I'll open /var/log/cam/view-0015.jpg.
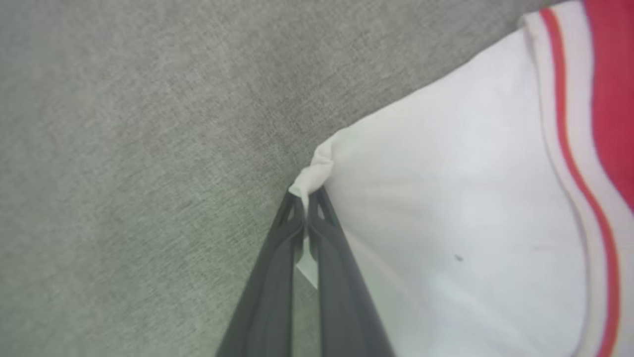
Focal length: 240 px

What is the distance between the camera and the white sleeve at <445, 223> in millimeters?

95

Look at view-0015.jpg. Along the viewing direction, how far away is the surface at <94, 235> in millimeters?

105

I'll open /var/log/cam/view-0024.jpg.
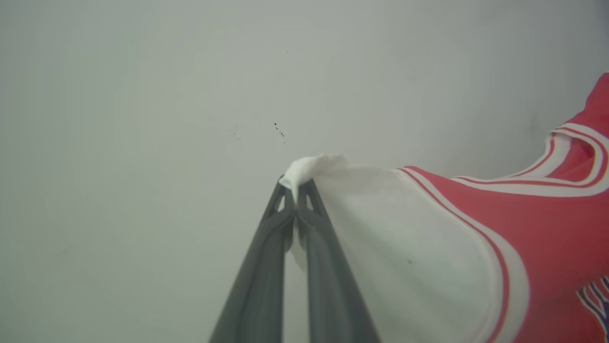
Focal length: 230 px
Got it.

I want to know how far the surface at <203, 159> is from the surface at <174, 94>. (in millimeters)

137

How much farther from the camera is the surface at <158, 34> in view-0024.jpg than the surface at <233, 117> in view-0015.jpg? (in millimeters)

335

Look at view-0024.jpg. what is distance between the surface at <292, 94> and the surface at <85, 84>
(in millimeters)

386

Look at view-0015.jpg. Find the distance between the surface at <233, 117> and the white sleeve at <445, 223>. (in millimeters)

95

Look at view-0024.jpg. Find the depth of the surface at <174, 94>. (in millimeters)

445

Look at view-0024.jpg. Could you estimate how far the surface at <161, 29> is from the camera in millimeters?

432

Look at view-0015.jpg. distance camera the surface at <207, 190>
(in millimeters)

100

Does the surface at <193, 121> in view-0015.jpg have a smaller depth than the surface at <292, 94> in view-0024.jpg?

Yes.

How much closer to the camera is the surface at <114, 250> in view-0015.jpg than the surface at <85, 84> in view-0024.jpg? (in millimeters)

307

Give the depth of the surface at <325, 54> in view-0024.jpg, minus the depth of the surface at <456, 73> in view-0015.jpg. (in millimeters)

399

